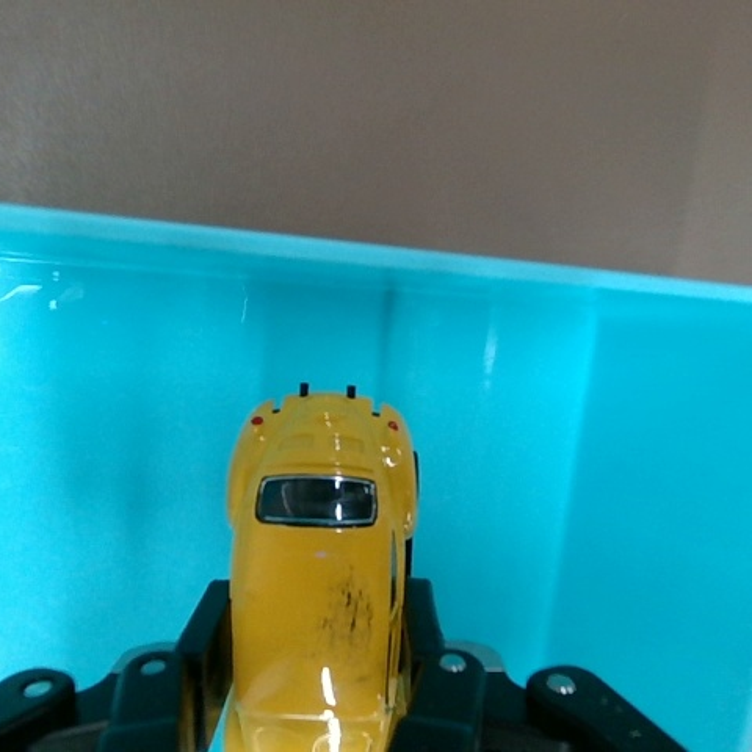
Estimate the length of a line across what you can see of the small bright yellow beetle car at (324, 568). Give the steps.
Physical size ≈ 3.9 cm
Opposite edges: (233, 567), (408, 569)
Size in the image = √((408 - 233)² + (569 - 567)²) = 175 px
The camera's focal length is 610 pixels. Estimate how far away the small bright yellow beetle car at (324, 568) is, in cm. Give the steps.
Distance = focal length × physical size / size in the image = 610 × 3.9 / 175 = 13.6 cm
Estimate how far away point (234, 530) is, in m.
0.137
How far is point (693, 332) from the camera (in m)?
0.227
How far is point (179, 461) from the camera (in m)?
0.213
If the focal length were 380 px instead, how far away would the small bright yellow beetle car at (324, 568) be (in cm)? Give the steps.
Distance = focal length × physical size / size in the image = 380 × 3.9 / 175 = 8.5 cm
